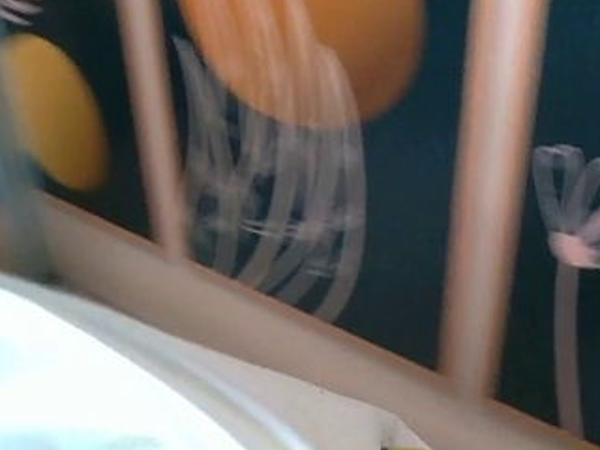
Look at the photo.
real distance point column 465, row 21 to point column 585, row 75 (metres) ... 0.085
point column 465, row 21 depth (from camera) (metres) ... 0.470
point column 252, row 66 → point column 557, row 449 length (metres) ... 0.396
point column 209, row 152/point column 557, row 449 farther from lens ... point column 209, row 152
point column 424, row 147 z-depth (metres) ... 0.535
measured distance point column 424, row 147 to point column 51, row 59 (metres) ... 0.444
